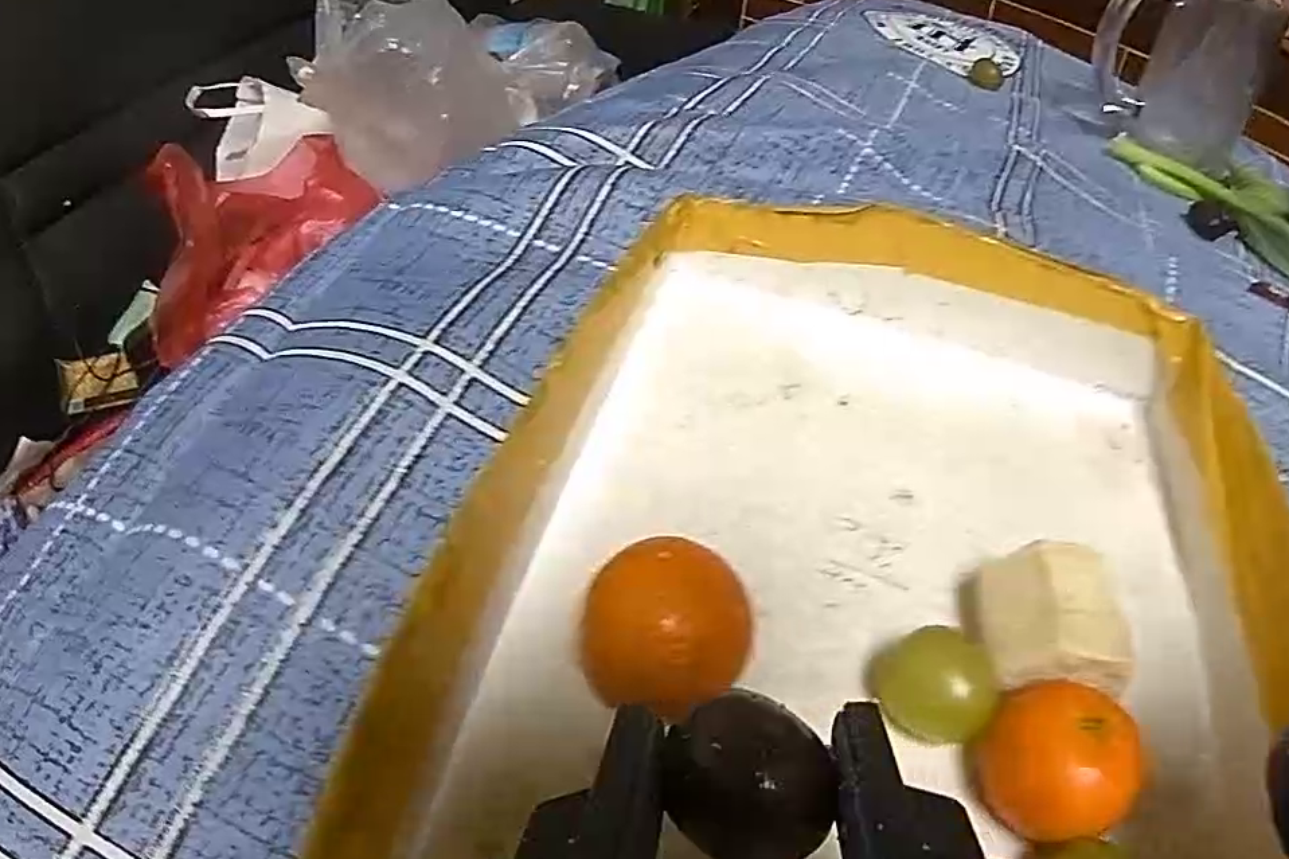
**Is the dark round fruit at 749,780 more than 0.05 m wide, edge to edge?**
no

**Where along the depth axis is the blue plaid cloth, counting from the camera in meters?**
about 0.117 m

